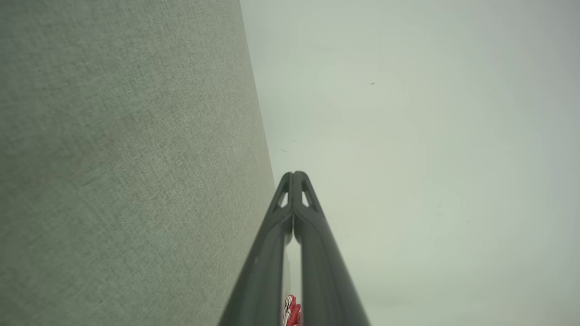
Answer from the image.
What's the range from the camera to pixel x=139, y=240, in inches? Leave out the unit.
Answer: 6.2
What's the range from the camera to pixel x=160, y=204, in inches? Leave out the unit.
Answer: 7.0
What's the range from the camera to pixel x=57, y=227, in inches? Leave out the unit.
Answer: 4.3
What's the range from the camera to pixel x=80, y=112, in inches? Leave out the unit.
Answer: 4.8
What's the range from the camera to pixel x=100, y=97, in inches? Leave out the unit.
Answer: 5.2
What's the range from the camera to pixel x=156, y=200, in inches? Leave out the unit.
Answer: 6.8
